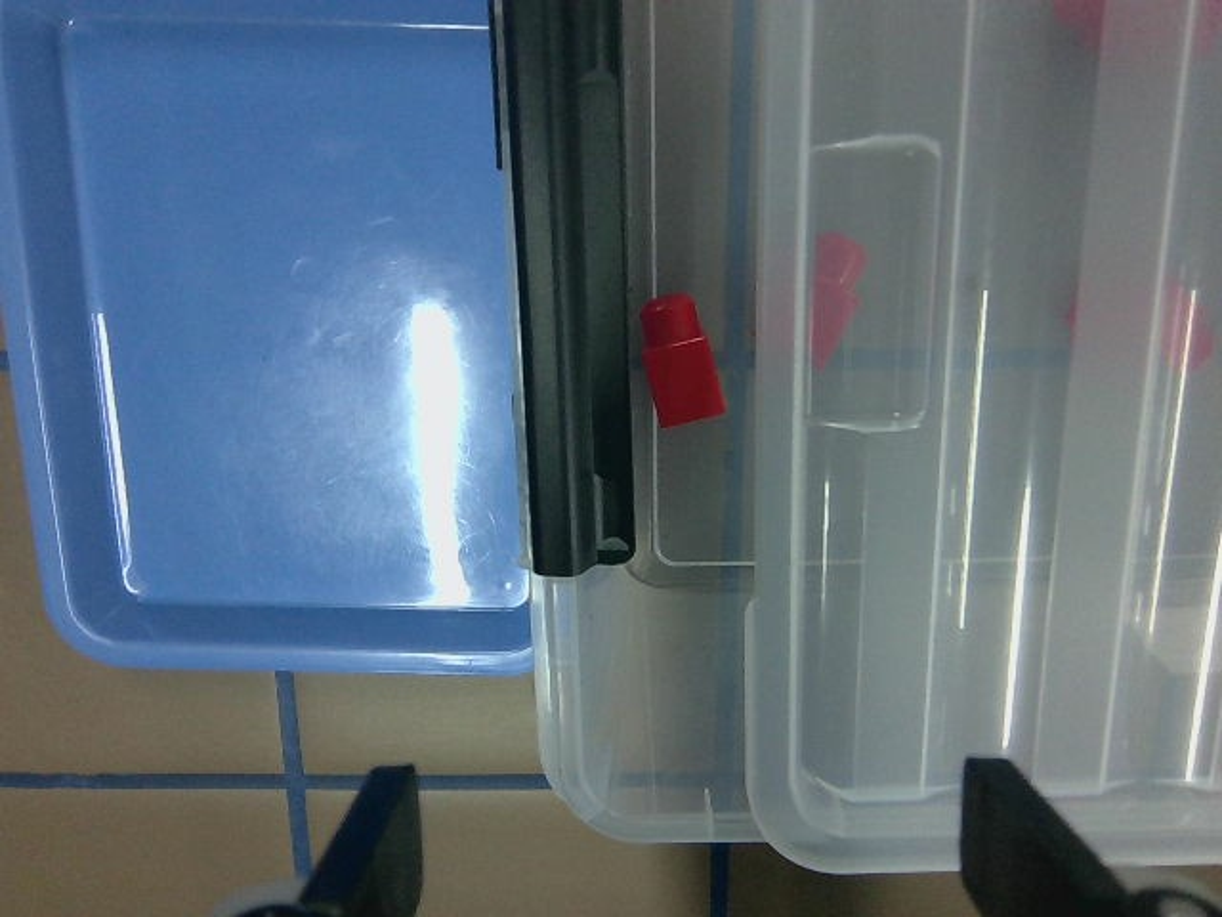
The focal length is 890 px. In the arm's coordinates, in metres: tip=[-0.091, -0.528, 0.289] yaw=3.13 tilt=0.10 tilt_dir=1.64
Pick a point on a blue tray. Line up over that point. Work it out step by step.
Blue tray: pixel (256, 277)
Spot straight below the gripper: (639, 455)
Offset right in the image ≈ -0.183 m
Offset up in the image ≈ 0.092 m
Image right, in the arm's axes = (cos(yaw), sin(yaw)) = (cos(3.13), sin(3.13)) = (-1.000, 0.012)
Image up, in the arm's axes = (-sin(yaw), cos(yaw)) = (-0.012, -1.000)
Move = offset right × image right + offset up × image up = -0.183 × (-1.000, 0.012) + 0.092 × (-0.012, -1.000) = (0.182, -0.094) m
Target = tip + move = (-0.091, -0.528) + (0.182, -0.094) = (0.091, -0.622) m
Distance to move = √(0.182² + (-0.094)²) = 0.205 m
Lined up to begin with (within 0.02 m)? 0.205 ≥ 0.02, so no
